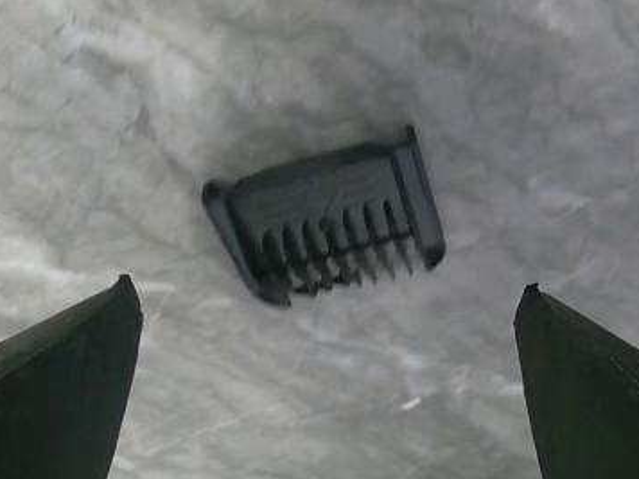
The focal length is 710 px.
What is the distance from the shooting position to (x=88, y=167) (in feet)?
0.53

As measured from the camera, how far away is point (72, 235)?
17.3 cm

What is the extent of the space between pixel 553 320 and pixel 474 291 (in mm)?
66

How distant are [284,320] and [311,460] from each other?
0.221ft

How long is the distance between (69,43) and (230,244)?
2.16 inches

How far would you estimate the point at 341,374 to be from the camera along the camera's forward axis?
0.687 feet

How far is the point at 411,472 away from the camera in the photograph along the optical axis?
244 mm

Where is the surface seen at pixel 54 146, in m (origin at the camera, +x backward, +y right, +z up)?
(-0.156, -0.058, 0.021)

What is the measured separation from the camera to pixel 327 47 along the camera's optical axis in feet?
0.47

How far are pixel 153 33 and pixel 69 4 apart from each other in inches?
0.64

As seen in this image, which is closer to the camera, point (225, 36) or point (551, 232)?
point (225, 36)

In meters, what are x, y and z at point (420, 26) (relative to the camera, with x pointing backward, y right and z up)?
(-0.141, 0.021, 0.043)

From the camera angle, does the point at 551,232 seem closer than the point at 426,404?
Yes

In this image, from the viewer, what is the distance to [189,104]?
0.15 metres

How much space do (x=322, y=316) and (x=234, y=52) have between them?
0.261 feet

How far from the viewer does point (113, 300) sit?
0.14 meters

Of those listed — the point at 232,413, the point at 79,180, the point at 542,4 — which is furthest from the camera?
the point at 232,413

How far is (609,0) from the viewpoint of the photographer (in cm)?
13.8

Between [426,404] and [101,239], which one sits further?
[426,404]

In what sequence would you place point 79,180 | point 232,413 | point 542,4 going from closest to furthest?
1. point 542,4
2. point 79,180
3. point 232,413

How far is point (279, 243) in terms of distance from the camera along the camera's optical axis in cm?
16.6

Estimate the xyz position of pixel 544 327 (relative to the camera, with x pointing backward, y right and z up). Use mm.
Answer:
(-129, 41, -16)

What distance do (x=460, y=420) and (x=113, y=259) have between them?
0.395ft
